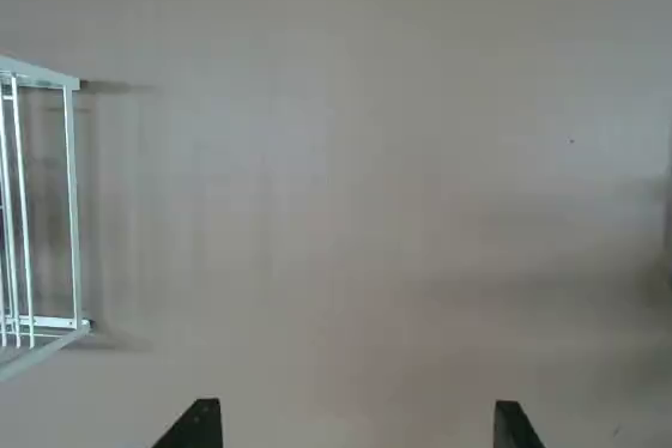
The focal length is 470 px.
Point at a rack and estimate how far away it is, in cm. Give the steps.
Pixel: (32, 334)
Edge pixels: (45, 68), (45, 358)
Size in pixels = 358 − 68 = 290 px
True size ≈ 32.2 cm
Distance from the camera = focal length × true size / size in pixels = 470 × 32.2 / 290 = 52.2 cm
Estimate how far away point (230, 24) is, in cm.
54.0
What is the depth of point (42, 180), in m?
0.57
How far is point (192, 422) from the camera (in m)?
0.12
